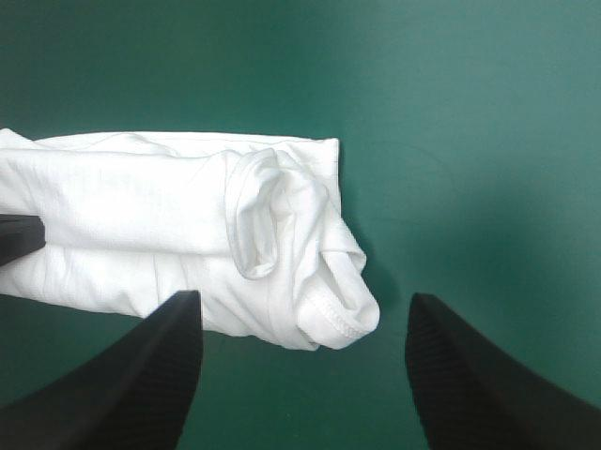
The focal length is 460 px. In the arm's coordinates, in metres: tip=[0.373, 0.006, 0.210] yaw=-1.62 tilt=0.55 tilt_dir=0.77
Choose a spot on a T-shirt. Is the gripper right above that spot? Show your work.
T-shirt: pixel (282, 233)
Spot straight below the gripper: (403, 266)
Error right in the picture ~ -0.058 m
Error up in the picture ~ 0.016 m
Picture right, in the arm's axes = (cos(yaw), sin(yaw)) = (cos(-1.62), sin(-1.62)) = (-0.049, -0.999)
Picture up, in the arm's axes = (-sin(yaw), cos(yaw)) = (0.999, -0.049)
Move = error right * picture right + error up * picture up = -0.058 * (-0.049, -0.999) + 0.016 * (0.999, -0.049) = (0.019, 0.057) m
Target = tip + move = (0.373, 0.006) + (0.019, 0.057) = (0.392, 0.063) m
Distance to move = sqrt(0.019**2 + 0.057**2) = 0.060 m
Lined up (within 0.02 m)? 0.060 >= 0.02, so no
